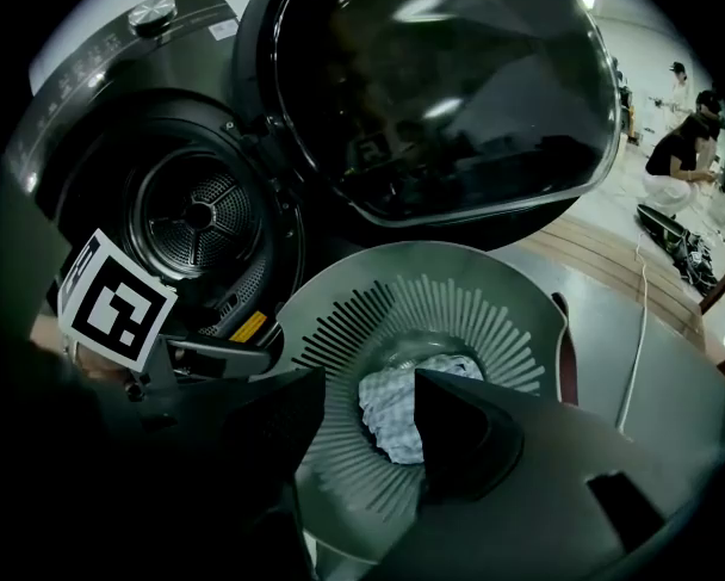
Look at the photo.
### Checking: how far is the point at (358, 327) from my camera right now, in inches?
14.3 in

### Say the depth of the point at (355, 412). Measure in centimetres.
35.6 cm

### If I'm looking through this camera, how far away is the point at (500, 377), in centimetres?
22.8 cm

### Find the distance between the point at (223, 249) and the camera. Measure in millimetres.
582 mm

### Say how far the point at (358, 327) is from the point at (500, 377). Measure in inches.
10.7 in

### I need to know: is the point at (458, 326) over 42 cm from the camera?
no

